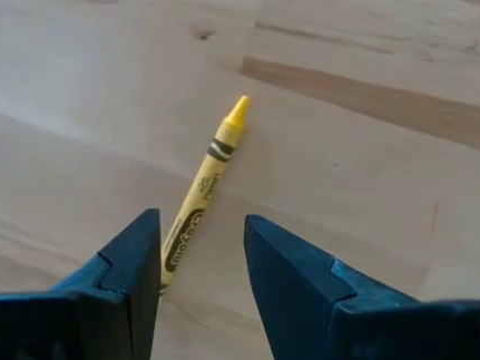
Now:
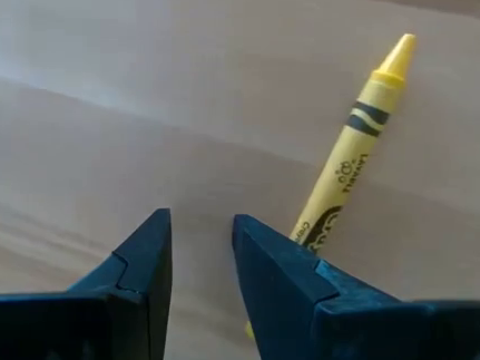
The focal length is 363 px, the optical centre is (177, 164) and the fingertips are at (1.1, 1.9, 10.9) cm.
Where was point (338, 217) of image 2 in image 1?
[201, 216]
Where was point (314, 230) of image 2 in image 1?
[184, 225]
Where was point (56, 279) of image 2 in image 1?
out of view
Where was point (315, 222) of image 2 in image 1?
[185, 219]
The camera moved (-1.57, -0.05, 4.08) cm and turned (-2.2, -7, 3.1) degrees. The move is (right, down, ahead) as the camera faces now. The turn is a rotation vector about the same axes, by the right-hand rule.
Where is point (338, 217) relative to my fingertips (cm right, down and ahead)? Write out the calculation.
Same point in image 1: (201, 216)
Lens distortion: small
With the camera's turn undone = (201, 216) rotated by (2.2, 7, -3.1) degrees = (248, 200)
Parallax in x = 248 - 338 = -90 px
Pixels from centre = 248 - 177 = 71 px
Depth = (focal length · move right - pixels from centre · move ahead) / parallax = (363 · (-1.57) - 71 · 4.08) / (-90) = (-569.91 - 289.68) / (-90) = -859.59 / (-90) = 9.6 cm
Right of the camera = (x - centre x) · depth / focal length = (338 - 177) · 9.6 / 363 = 4.3 cm
Down from the camera = (y - centre y) · depth / focal length = (217 - 164) · 9.6 / 363 = 1.4 cm
Offset = (right, down, depth) - fingertips = (4.3, 1.4, 9.6) - (1.1, 1.9, 10.9) = (3.2, -0.5, -1.3) cm
Would closing now pinch that exact spot? maybe
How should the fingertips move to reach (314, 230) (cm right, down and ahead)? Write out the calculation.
Same point in image 1: (184, 225)
Lens distortion: small
With the camera's turn undone = (184, 225) rotated by (2.2, 7, -3.1) degrees = (231, 210)
Parallax in x = 231 - 314 = -83 px
Pixels from centre = 231 - 177 = 54 px
Depth = (focal length · move right - pixels from centre · move ahead) / parallax = (363 · (-1.57) - 54 · 4.08) / (-83) = (-569.91 - 220.32) / (-83) = -790.23 / (-83) = 9.5 cm
Right of the camera = (x - centre x) · depth / focal length = (314 - 177) · 9.5 / 363 = 3.6 cm
Down from the camera = (y - centre y) · depth / focal length = (230 - 164) · 9.5 / 363 = 1.7 cm
Offset = (right, down, depth) - fingertips = (3.6, 1.7, 9.5) - (1.1, 1.9, 10.9) = (2.5, -0.2, -1.4) cm
Would closing now pinch that exact spot? maybe
